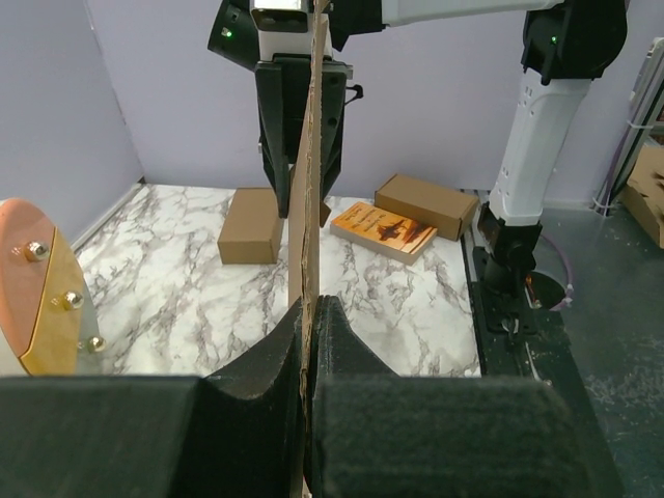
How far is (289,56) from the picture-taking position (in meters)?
0.331

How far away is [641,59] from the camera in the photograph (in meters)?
0.692

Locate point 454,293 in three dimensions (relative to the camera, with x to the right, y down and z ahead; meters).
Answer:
(0.194, 0.063, 0.662)

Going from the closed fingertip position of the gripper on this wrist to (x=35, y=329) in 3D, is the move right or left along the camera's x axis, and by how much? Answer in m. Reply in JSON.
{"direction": "left", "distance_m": 0.275}

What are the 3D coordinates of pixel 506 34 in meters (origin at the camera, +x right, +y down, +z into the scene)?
(0.299, -0.384, 0.703)

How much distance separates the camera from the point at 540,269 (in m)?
0.704

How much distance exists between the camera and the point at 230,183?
0.972 m

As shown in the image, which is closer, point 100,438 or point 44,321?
point 100,438

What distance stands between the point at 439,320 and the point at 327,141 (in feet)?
1.233

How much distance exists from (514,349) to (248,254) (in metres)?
0.446

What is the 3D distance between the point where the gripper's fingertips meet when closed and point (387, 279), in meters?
0.548

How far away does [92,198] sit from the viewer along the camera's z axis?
2.707 feet

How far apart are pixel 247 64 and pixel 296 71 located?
0.095m

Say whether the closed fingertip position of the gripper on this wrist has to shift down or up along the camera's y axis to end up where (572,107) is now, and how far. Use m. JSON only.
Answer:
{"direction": "up", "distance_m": 0.183}

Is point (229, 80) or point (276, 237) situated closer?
point (276, 237)

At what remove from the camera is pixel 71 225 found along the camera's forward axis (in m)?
0.774

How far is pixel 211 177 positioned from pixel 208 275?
0.358 m

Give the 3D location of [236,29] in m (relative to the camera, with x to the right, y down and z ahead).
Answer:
(-0.093, -0.210, 0.377)

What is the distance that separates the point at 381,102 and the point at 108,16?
0.550 meters

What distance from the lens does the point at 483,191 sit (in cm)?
89.8

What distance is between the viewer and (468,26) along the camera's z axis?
70.4 centimetres

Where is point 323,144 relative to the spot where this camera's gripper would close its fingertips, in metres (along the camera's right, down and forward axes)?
(-0.003, -0.110, 0.189)

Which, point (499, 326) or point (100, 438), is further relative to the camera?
point (499, 326)

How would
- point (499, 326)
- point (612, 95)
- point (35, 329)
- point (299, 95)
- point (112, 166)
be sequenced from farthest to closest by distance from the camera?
point (112, 166), point (612, 95), point (499, 326), point (35, 329), point (299, 95)

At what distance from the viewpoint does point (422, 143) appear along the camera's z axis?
848 millimetres

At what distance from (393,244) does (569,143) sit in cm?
41.5

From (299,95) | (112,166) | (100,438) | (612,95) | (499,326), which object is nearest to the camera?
(100,438)
